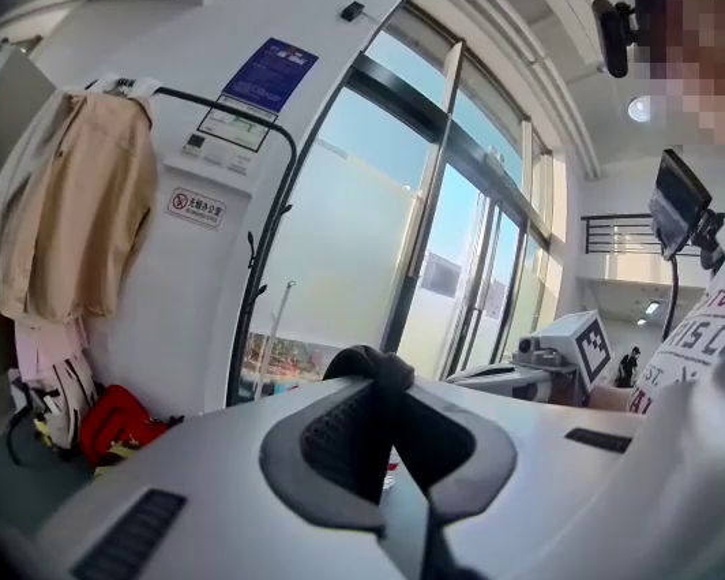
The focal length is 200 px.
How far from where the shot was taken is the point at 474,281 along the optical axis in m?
1.82

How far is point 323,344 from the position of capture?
1386 mm

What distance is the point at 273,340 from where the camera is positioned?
1003mm

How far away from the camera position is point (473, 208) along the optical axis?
1765mm

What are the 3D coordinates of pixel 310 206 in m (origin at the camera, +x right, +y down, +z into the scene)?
(-0.334, -0.516, 1.212)

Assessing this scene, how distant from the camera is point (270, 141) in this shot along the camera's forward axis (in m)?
0.74

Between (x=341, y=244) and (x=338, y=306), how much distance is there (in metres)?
0.41

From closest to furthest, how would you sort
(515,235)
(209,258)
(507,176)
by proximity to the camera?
(209,258)
(507,176)
(515,235)

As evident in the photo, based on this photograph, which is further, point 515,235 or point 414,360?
point 515,235

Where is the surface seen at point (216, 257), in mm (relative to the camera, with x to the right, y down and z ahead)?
(-624, -129, 777)

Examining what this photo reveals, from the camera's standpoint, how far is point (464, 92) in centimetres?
156.3

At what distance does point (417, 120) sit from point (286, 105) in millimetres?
1187

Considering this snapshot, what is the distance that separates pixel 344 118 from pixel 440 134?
852mm

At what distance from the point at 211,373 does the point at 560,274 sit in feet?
13.02

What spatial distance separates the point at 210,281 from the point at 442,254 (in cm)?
160.1

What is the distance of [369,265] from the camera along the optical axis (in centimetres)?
143.2

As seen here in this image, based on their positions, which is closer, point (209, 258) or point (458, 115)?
point (209, 258)

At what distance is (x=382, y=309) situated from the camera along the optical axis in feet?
4.97

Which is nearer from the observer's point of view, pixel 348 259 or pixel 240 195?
pixel 240 195

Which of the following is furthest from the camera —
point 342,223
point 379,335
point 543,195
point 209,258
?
point 543,195

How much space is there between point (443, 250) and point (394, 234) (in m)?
0.49

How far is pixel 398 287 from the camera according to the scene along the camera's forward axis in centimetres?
150.9

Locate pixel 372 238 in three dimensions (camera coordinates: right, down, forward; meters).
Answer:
(0.070, -0.365, 1.414)
